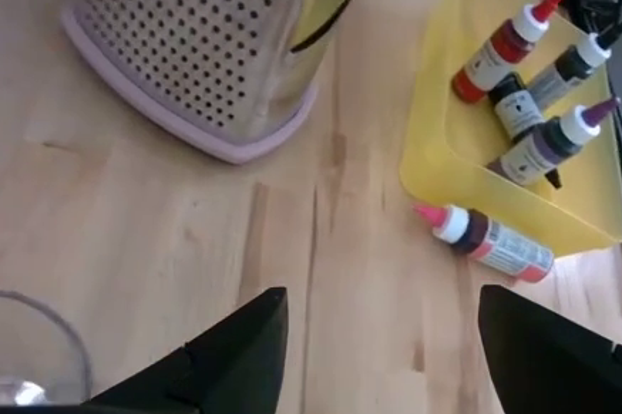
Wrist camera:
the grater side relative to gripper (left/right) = Left.
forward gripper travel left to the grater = 158 mm.
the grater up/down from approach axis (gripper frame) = Up 62 mm.
